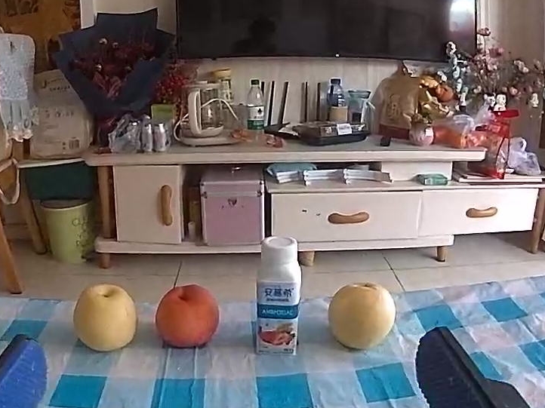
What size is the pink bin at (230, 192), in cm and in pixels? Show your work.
Real size ≈ 26.9 cm
Opposite edges: (230, 167), (234, 244)
Size in the image = √((234 - 230)² + (244 - 167)²) = 77 px
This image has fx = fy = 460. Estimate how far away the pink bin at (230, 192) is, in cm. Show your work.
Depth = focal length × real size / size in the image = 460 × 26.9 / 77 = 160.7 cm
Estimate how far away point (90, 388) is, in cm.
46.3
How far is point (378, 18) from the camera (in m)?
1.629
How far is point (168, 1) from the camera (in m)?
1.670
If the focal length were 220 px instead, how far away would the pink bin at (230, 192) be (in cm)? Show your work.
Depth = focal length × real size / size in the image = 220 × 26.9 / 77 = 76.9 cm
